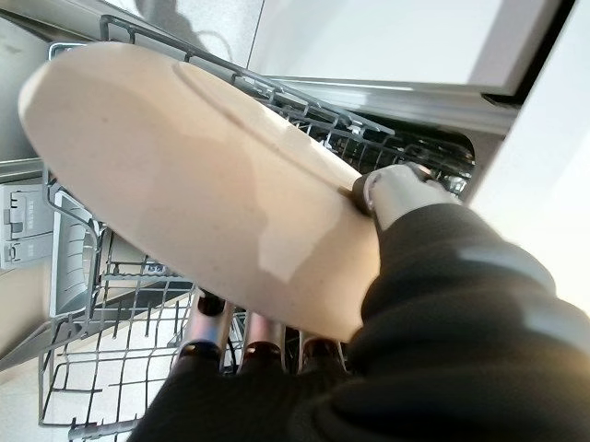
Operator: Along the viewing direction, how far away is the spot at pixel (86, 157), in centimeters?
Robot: 7.5 cm.
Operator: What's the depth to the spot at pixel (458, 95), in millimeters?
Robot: 262 mm.
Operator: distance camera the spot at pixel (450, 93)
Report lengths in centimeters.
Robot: 26.8 cm.
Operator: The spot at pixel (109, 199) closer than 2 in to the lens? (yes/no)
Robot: No.
